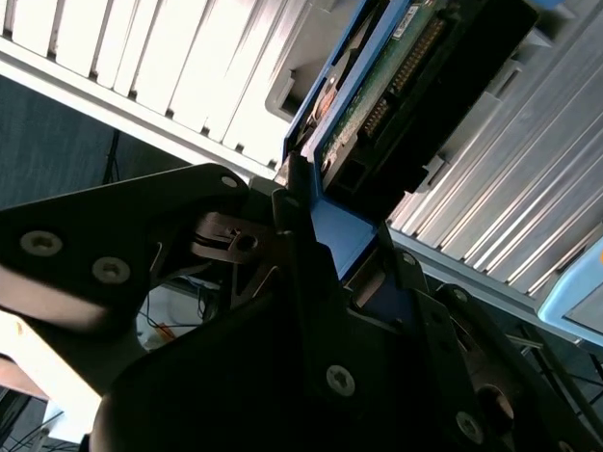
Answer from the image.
Depth estimate for the surface at x=35, y=274, please. Use millimetres. 63
is the surface at x=372, y=384 more distant from the lens than the surface at x=377, y=60
Yes or no? No
How much distance lies between the surface at x=463, y=423 and the surface at x=372, y=384, point to point in millimetres? 19
The surface at x=409, y=225 vs the surface at x=463, y=423: is the first one farther from the camera? Yes or no? Yes
Find the depth of the surface at x=240, y=61. Use millimetres. 369
Where along the depth axis is the surface at x=19, y=375, counting from the camera in millimetres? 80
